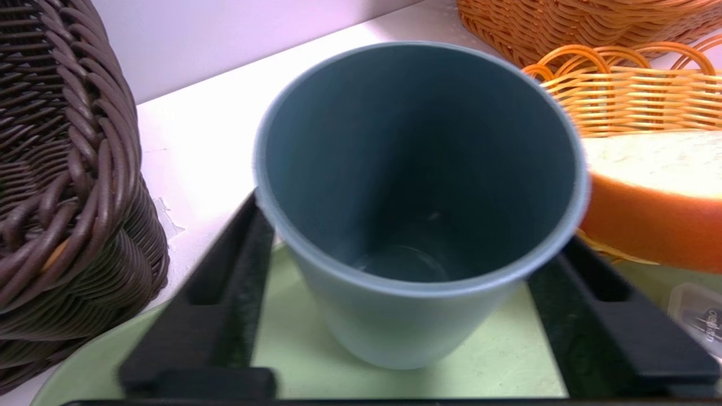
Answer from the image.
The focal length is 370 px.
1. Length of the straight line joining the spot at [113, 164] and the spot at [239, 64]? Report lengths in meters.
Taking depth into account, the spot at [113, 164] and the spot at [239, 64] are 0.211 m apart.
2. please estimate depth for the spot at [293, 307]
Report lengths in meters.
Along the camera's viewing axis, the spot at [293, 307] is 0.169 m out.
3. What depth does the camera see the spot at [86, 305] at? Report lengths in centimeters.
The spot at [86, 305] lies at roughly 12.7 cm from the camera.
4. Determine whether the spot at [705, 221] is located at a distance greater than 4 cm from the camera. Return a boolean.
true
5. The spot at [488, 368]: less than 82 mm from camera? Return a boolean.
false
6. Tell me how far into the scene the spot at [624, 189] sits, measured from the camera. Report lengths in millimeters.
Measured from the camera, the spot at [624, 189] is 108 mm away.
